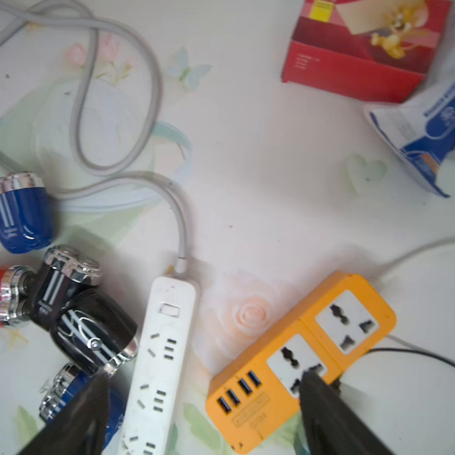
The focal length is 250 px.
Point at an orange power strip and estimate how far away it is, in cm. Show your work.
Location: (338, 323)
Edges: (217, 427), (375, 290)
Size in pixels = √((375 - 217)² + (427 - 290)²) = 209 px
Actual size ≈ 16.1 cm
Distance from the camera = focal length · actual size / size in pixels = 250 · 16.1 / 209 = 19.3 cm
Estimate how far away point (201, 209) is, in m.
0.252
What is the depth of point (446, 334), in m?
0.215
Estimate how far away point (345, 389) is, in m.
0.223
